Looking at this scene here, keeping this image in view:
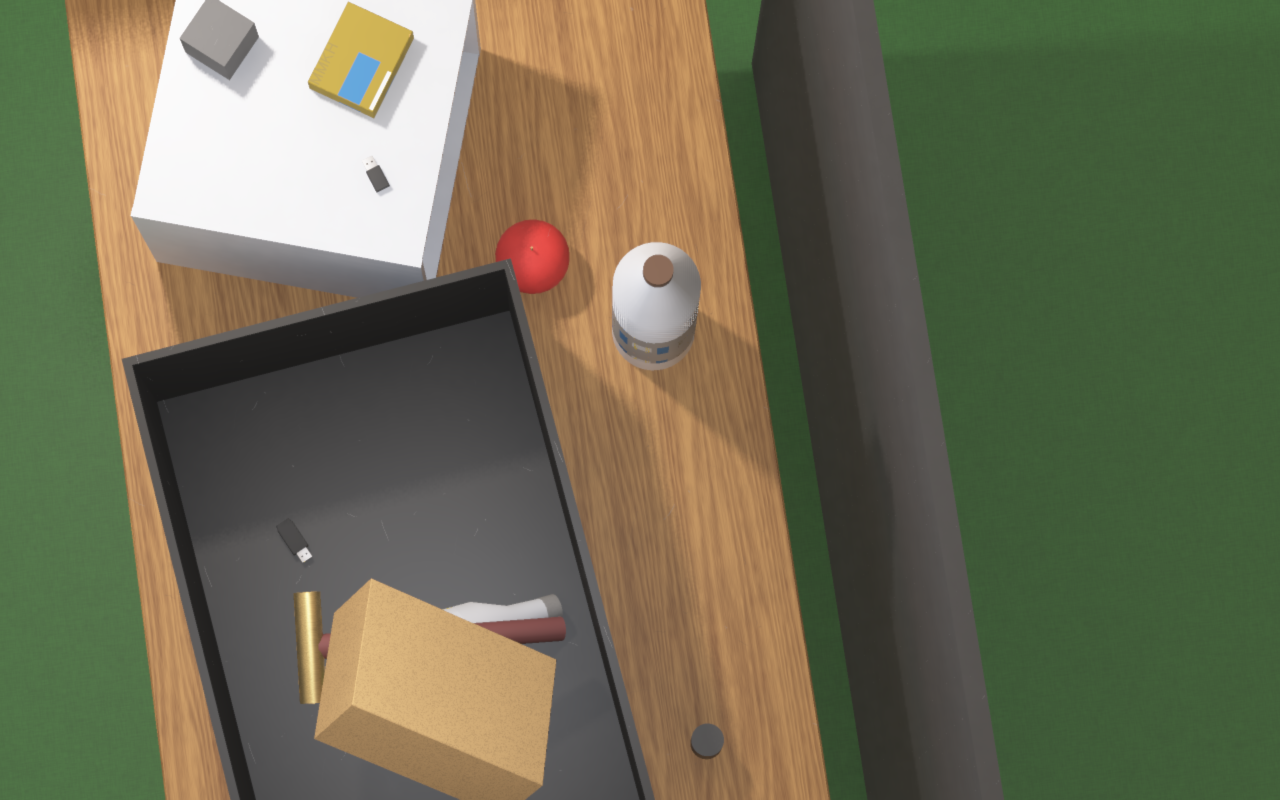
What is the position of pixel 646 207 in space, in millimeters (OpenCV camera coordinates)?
(7, -204, 4006)

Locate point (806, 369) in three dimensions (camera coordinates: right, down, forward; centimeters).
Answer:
(21.0, -3.8, 476.1)

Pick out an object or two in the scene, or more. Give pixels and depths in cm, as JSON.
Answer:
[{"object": "box", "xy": [435, 697], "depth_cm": 364.4}, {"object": "cylinder", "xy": [707, 741], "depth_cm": 386.8}]

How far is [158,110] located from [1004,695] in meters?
1.54

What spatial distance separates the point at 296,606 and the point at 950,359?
4.508 feet

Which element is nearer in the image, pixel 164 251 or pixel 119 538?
pixel 164 251

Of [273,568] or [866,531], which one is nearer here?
[273,568]

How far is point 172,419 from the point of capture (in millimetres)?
3959

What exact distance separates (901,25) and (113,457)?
46.06 inches

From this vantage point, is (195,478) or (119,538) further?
(119,538)

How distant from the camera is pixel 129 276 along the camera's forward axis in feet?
13.08

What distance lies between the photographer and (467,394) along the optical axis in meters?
3.97

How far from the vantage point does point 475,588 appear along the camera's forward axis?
12.901 ft

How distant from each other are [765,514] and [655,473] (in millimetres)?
123

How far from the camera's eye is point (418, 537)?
3.94 meters

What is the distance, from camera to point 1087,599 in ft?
15.82

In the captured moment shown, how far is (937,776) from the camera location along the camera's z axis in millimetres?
3852

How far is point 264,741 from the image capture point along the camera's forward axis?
12.804 ft
